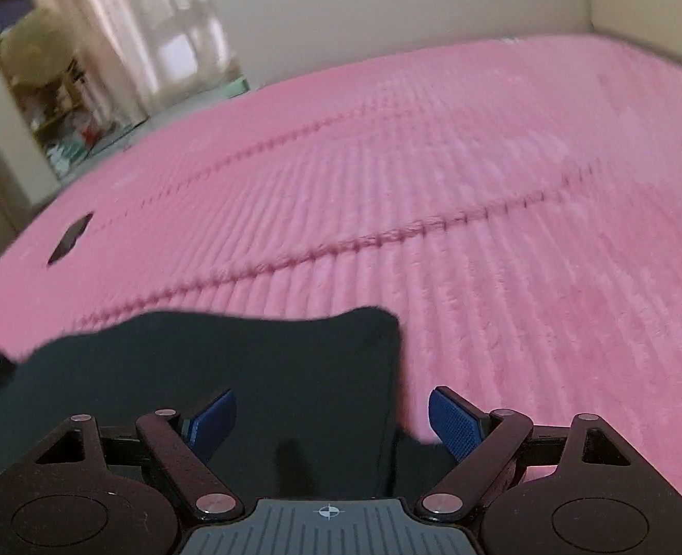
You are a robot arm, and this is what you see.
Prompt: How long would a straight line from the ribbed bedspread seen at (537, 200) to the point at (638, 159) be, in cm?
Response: ~15.0 centimeters.

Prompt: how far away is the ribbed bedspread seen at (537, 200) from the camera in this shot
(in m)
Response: ~0.271 meters.

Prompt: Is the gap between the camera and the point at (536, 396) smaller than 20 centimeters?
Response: Yep.

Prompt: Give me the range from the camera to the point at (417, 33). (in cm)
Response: ~101.4 centimeters.

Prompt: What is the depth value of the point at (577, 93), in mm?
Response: ~425 millimeters.

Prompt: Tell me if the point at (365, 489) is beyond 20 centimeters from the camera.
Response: Nope.

